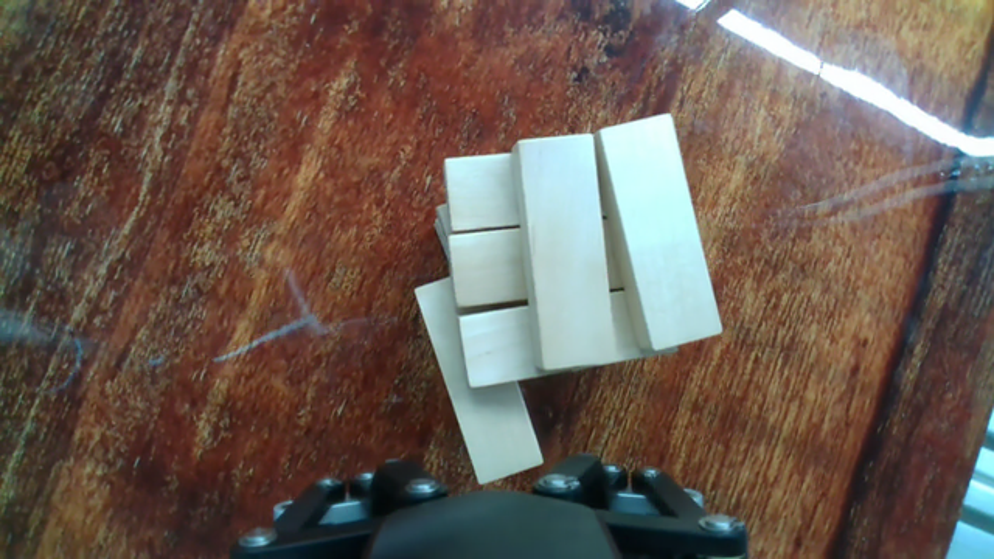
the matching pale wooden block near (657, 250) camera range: 23 cm
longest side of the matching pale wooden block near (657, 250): 7 cm
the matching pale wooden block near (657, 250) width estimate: 3 cm
